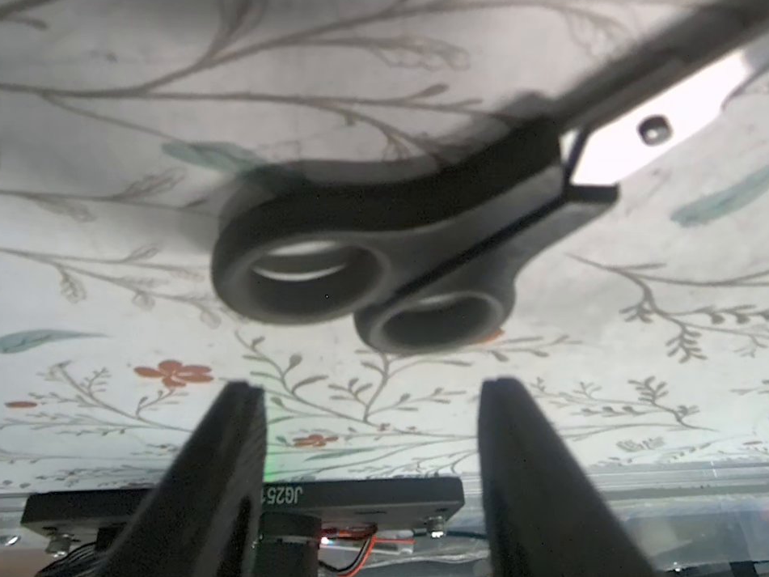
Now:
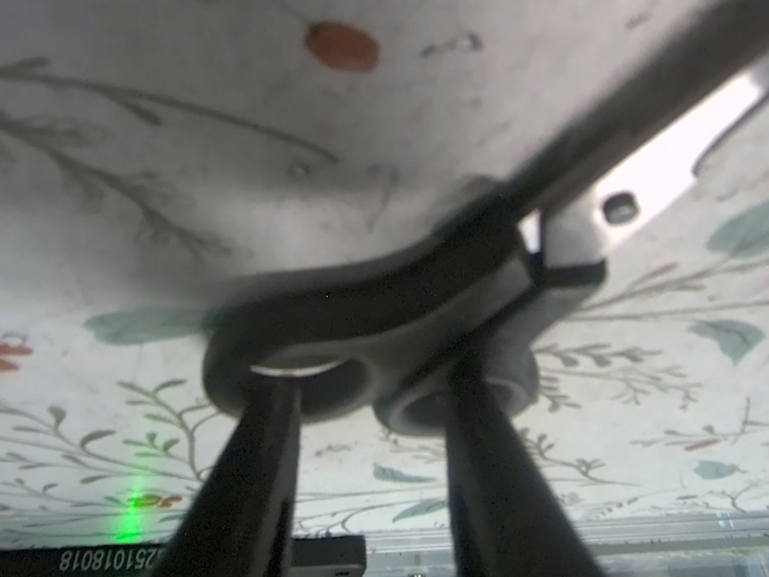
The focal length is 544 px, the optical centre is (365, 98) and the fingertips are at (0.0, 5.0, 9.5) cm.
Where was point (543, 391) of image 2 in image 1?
[685, 346]
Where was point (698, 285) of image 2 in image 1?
out of view
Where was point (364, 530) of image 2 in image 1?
[465, 472]
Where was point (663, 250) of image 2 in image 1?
out of view
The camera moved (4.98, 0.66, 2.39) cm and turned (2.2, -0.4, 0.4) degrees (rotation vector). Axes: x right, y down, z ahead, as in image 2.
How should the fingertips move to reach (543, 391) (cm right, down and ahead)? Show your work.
In image 1: (685, 346)
Lens distortion: small
Without the rotation = (685, 346) rotated by (-2.2, 0.4, -0.4) degrees = (698, 370)
Parallax in x = 698 − 543 = 155 px
Pixels from centre = 698 − 365 = 333 px
Depth = (focal length × move right − pixels from centre × move ahead) ÷ parallax = (544 × 4.98 − 333 × 2.39) ÷ 155 = (2709.12 − 795.87) ÷ 155 = 1913.25 ÷ 155 = 12.3 cm
Right of the camera ≈ 4.0 cm
Down from the camera ≈ 6.2 cm
Offset = (right, down, depth) − fingertips = (4.0, 6.2, 12.3) − (0.0, 5.0, 9.5) = (4.0, 1.2, 2.8) cm
Between the fingers? no
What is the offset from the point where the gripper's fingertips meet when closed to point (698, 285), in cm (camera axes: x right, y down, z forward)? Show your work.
In image 1: out of view, so can't triangulate
Depth ≈ 9.4 cm
Right of the camera ≈ 5.8 cm
Down from the camera ≈ 3.0 cm
Offset = (right, down, depth) − fingertips = (5.8, 3.0, 9.4) − (0.0, 5.0, 9.5) = (5.8, -2.0, -0.1) cm
Between the fingers? no
